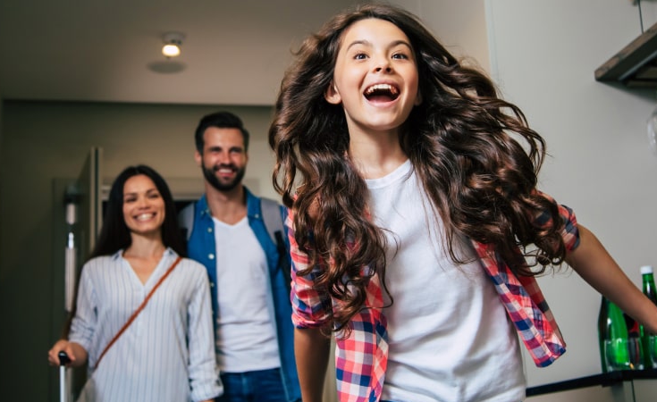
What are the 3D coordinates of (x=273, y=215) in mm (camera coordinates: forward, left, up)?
(2697, 181, -49)

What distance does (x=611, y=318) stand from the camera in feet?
7.03

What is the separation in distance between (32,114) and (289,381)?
3320 millimetres

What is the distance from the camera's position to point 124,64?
4488 mm

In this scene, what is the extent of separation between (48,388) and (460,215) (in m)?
4.10

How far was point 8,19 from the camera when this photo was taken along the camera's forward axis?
3817 mm

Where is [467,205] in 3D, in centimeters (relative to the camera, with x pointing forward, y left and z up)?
(128, -22, -1)

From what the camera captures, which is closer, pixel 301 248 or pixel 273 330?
pixel 301 248

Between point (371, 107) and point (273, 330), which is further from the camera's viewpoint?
point (273, 330)

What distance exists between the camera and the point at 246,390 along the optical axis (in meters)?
2.47

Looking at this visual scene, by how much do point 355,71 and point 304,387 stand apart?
20.7 inches

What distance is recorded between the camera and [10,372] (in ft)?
15.6

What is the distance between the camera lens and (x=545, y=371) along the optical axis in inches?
83.1

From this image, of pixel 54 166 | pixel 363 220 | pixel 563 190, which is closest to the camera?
pixel 363 220

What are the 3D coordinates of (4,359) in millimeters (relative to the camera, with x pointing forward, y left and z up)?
(4775, 1897, -927)

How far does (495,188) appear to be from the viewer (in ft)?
4.22

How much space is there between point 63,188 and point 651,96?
12.2 ft

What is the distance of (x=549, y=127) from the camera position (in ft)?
7.34

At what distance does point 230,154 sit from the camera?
8.83ft

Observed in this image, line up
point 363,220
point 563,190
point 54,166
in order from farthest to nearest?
point 54,166, point 563,190, point 363,220

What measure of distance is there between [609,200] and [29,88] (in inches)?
145

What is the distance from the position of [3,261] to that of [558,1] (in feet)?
12.5

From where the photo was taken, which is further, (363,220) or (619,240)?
(619,240)
